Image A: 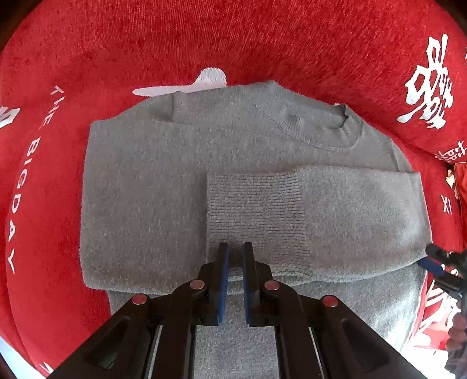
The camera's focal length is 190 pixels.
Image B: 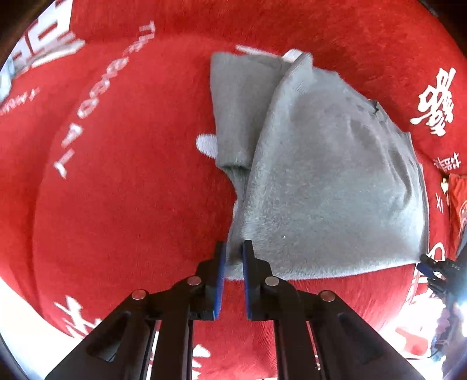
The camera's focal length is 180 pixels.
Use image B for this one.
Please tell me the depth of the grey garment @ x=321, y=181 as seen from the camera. 5.8 in.
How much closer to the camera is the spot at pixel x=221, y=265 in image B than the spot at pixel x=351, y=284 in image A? 1.8 in.
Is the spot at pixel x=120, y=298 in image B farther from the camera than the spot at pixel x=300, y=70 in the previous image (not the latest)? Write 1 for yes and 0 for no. 0
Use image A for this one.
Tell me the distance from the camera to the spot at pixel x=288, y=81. 8.0 in.
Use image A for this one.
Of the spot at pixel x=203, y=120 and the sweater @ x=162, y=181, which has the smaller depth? The sweater @ x=162, y=181.
